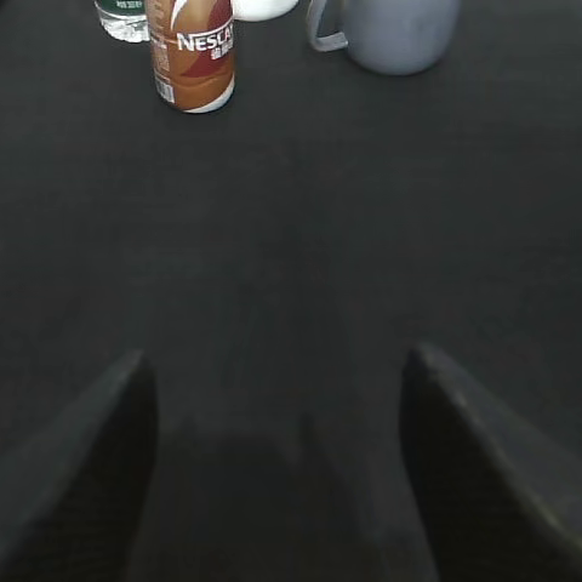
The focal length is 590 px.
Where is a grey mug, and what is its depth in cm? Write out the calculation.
Location: (389, 29)
Endpoints: (308, 37), (451, 37)
Span in pixels = 451 - 308 = 143 px
Physical span ~ 9.7 cm
Depth = focal length * physical span / span in pixels = 590 * 9.7 / 143 = 40.0 cm
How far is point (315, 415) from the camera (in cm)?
26.1
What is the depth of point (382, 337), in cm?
28.5
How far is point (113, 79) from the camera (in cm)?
40.3
